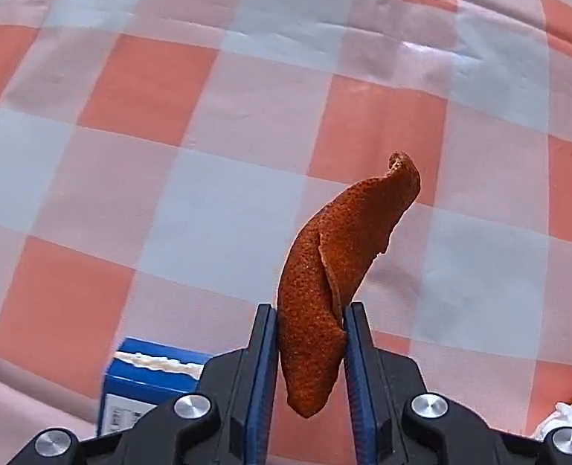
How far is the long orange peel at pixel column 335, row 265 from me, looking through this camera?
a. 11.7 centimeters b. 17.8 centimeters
a. 11.7 centimeters
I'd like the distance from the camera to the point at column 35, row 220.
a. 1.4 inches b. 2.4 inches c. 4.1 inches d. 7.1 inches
d. 7.1 inches
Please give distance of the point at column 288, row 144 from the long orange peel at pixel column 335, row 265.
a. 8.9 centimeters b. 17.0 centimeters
a. 8.9 centimeters
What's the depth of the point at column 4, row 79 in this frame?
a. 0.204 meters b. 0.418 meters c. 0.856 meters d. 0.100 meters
a. 0.204 meters
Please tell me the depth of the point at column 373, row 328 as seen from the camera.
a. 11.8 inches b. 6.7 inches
b. 6.7 inches
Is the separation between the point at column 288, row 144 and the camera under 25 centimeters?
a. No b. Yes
b. Yes
